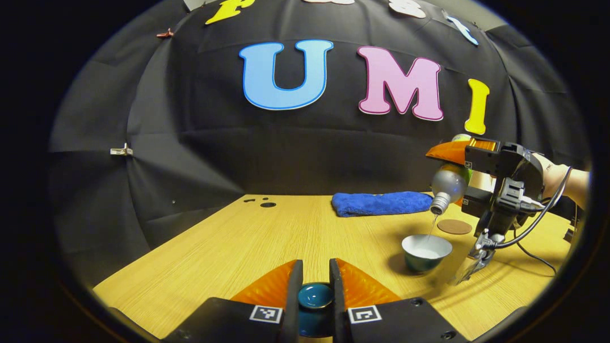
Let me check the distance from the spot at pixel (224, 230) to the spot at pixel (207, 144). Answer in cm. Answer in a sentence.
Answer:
The spot at pixel (224, 230) and the spot at pixel (207, 144) are 42.2 cm apart.
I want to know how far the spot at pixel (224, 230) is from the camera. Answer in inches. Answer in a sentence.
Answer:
The camera is separated from the spot at pixel (224, 230) by 15.0 in.
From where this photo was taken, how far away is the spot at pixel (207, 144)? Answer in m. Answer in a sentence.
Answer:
Looking through the camera, the spot at pixel (207, 144) is about 0.634 m away.
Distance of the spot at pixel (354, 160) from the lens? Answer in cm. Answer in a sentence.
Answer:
The spot at pixel (354, 160) sits 64.6 cm from the camera.
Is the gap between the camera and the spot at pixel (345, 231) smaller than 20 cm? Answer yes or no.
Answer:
no
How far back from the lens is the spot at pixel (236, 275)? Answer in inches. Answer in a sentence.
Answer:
In camera coordinates, the spot at pixel (236, 275) has a depth of 8.5 in.
